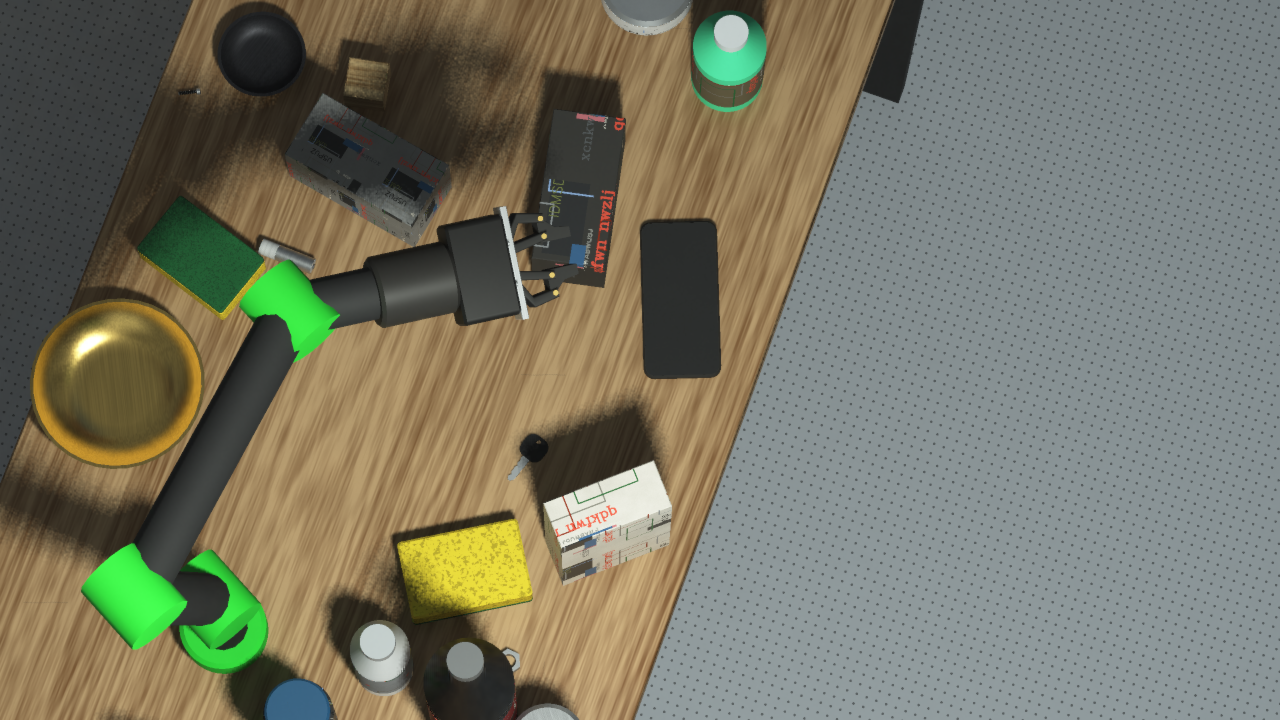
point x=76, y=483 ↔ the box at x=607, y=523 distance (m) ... 0.50
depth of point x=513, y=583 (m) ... 4.21
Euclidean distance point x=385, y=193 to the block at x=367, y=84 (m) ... 0.12
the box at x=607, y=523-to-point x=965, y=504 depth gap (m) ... 0.92
